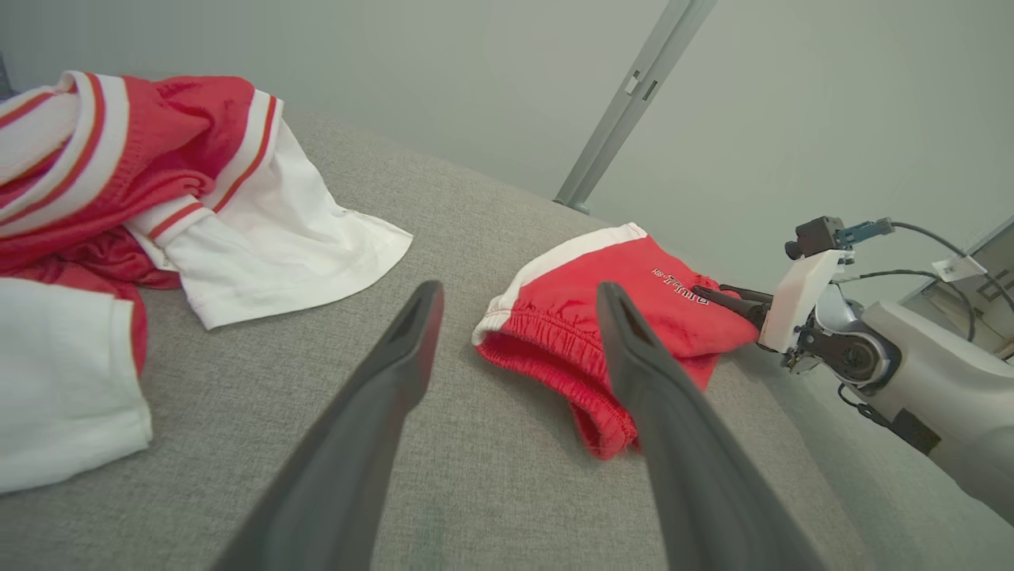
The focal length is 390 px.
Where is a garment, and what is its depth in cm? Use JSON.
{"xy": [163, 191], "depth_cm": 16.9}
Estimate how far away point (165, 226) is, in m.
0.171
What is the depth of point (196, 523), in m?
0.133
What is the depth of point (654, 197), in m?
0.806
